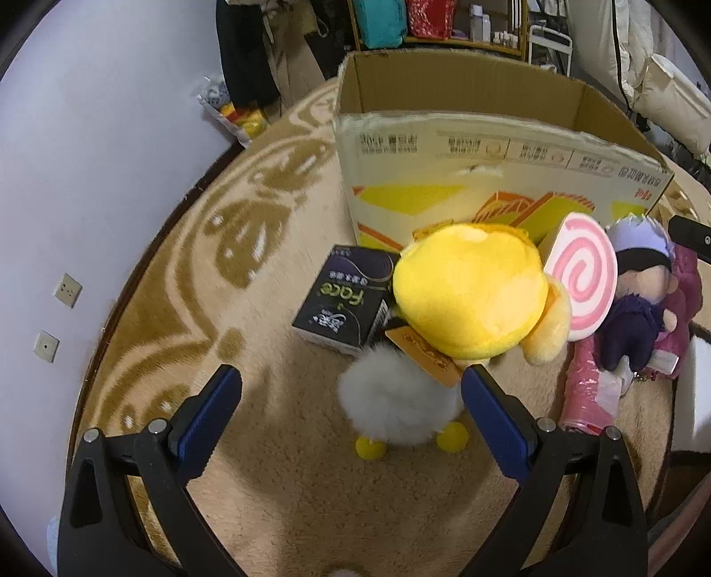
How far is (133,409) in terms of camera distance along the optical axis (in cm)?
16.3

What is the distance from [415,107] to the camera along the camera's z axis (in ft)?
0.691

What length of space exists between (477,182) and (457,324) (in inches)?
2.97

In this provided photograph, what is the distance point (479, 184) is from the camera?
126mm

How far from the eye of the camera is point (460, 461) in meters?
0.118

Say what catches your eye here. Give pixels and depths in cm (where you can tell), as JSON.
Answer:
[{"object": "pink packet", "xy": [587, 395]}, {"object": "open cardboard box", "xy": [467, 178], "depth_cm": 12.4}, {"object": "yellow plush", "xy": [471, 293], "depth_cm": 11.2}, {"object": "pink swirl cushion", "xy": [582, 275], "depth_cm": 11.1}, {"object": "purple-haired doll", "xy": [640, 289]}]

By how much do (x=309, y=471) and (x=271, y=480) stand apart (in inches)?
0.96

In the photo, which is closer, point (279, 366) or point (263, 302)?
point (279, 366)

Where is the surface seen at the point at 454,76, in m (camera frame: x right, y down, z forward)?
(0.091, -0.190, 0.175)

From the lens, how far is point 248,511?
0.114 metres

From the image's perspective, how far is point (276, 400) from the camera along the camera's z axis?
15.0cm

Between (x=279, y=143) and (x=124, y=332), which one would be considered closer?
(x=124, y=332)

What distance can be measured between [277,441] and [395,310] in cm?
10.0

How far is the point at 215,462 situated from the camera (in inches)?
5.11

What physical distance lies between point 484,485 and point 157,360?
25.6cm

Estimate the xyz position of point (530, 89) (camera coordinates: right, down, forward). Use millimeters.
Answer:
(170, -192, 165)

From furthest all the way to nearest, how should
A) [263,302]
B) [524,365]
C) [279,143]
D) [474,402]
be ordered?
[279,143] → [263,302] → [524,365] → [474,402]

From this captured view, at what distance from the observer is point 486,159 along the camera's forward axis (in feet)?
0.363
